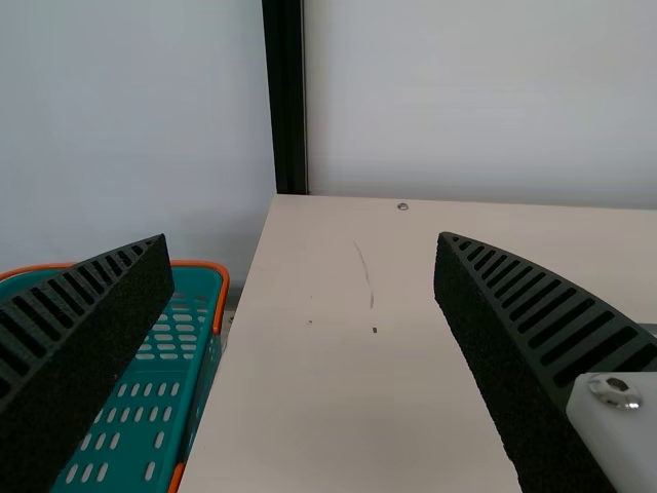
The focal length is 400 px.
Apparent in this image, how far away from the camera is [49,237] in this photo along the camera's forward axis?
64.1cm

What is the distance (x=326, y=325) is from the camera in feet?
1.190

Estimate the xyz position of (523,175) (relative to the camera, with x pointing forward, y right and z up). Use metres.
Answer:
(0.554, 0.270, 0.090)

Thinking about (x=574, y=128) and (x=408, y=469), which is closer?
(x=408, y=469)

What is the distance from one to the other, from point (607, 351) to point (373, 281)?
33.2 cm

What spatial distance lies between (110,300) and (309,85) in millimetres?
447

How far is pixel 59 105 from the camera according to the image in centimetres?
51.3

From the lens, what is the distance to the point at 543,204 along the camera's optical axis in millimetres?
578

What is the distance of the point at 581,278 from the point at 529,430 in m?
0.410

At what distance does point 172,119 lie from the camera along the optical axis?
521mm

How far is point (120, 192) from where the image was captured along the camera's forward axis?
58.7 centimetres

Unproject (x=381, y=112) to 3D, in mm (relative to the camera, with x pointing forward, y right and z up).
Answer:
(509, 67, 163)

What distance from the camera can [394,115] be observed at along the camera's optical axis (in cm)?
51.1

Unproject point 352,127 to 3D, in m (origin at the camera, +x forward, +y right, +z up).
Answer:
(0.522, 0.031, 0.146)

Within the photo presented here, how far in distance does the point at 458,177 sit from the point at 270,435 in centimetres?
42.0

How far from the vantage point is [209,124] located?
523 millimetres

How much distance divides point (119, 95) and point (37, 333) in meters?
0.513

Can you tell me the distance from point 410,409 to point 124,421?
0.401m

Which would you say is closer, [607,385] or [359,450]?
[607,385]

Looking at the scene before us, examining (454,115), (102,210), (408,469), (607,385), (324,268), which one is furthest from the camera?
(102,210)

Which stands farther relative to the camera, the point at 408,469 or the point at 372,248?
the point at 372,248

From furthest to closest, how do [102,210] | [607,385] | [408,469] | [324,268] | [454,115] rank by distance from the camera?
1. [102,210]
2. [454,115]
3. [324,268]
4. [408,469]
5. [607,385]

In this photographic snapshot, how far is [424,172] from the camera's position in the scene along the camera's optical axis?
0.555 meters
